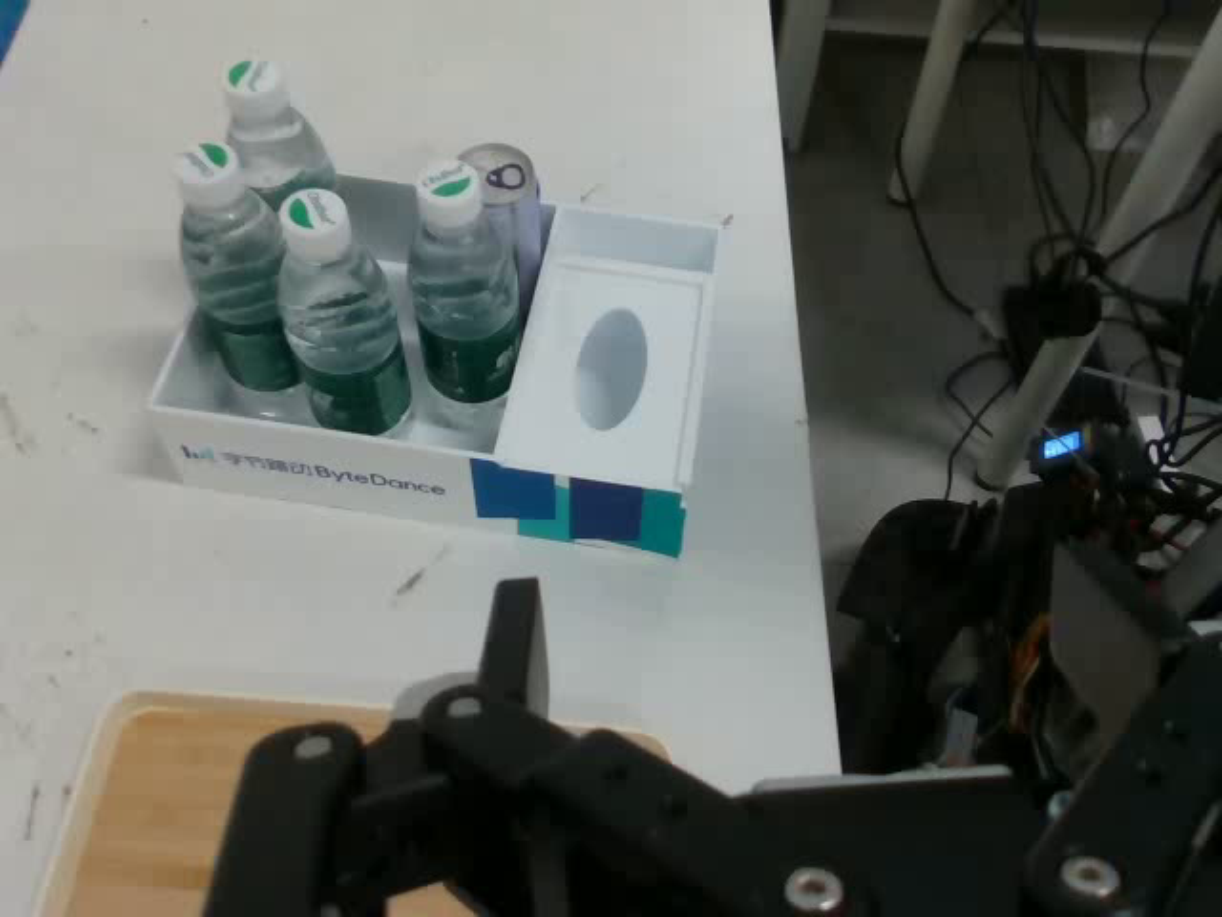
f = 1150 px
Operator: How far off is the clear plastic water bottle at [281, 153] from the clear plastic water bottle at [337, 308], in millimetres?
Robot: 109 millimeters
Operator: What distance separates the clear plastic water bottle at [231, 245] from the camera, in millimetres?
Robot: 600 millimeters
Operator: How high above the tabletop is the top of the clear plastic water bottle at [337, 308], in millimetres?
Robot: 192 millimeters
